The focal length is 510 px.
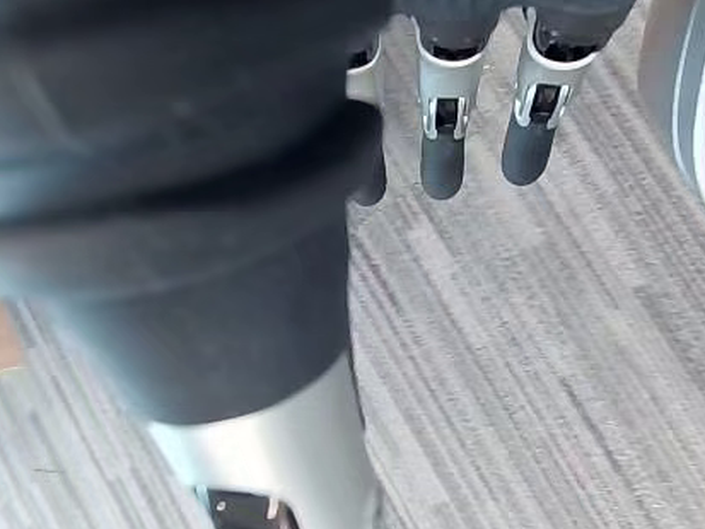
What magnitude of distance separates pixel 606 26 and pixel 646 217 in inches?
18.62

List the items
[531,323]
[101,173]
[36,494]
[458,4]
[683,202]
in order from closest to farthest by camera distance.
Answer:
[101,173]
[458,4]
[683,202]
[531,323]
[36,494]

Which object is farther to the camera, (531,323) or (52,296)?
(531,323)

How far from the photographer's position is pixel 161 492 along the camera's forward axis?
0.941 m

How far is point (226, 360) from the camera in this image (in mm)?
53

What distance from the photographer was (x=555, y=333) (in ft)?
1.888

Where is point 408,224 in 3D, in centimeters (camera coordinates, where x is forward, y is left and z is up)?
(65.7, -7.0, 5.0)

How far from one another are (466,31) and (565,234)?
1.580ft

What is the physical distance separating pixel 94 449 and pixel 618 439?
959 millimetres

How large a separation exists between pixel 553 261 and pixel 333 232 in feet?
1.856

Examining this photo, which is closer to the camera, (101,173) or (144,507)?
(101,173)

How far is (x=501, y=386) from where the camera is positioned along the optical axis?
61.0 cm

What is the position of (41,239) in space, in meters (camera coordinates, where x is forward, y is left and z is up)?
(0.047, 0.027, 0.002)

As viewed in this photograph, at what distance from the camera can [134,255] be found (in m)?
0.046

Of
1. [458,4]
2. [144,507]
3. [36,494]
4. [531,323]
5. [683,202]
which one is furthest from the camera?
[36,494]

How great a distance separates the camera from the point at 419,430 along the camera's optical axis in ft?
2.194

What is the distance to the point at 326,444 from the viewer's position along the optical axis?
6.0 centimetres

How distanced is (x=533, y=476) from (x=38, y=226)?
0.657m

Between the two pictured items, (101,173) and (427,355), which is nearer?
(101,173)

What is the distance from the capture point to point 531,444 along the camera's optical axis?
59.6 centimetres

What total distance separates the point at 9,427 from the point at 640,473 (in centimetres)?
128.2

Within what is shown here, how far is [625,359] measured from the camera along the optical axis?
21.30 inches

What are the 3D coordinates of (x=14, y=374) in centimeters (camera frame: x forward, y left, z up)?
(115.2, 73.3, -24.2)
